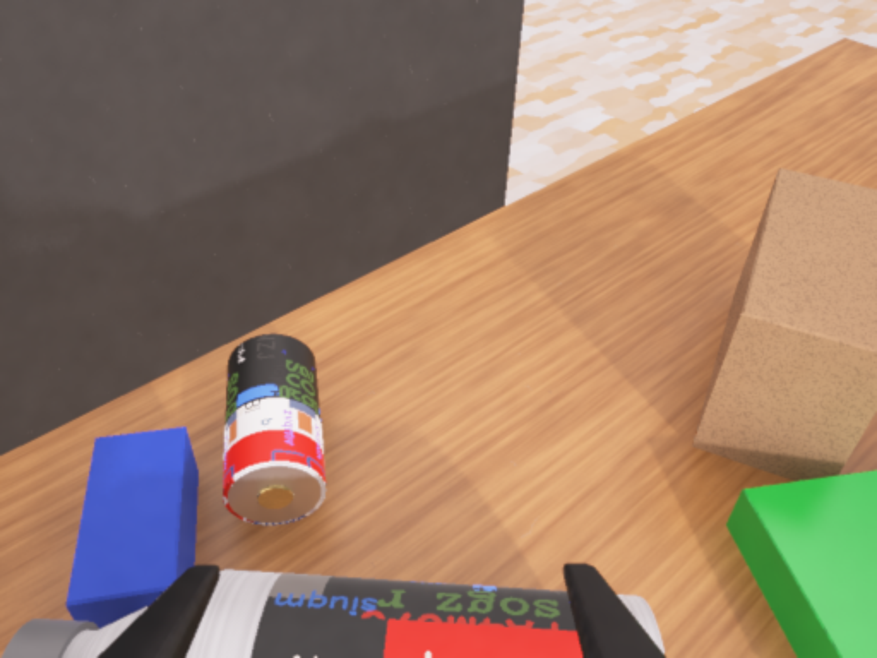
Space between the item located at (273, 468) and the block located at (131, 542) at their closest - 1 centimetre
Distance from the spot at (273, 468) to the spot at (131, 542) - 5 centimetres
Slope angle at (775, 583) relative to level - 90°
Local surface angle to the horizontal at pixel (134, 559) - 0°
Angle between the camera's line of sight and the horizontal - 41°
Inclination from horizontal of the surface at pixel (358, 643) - 3°
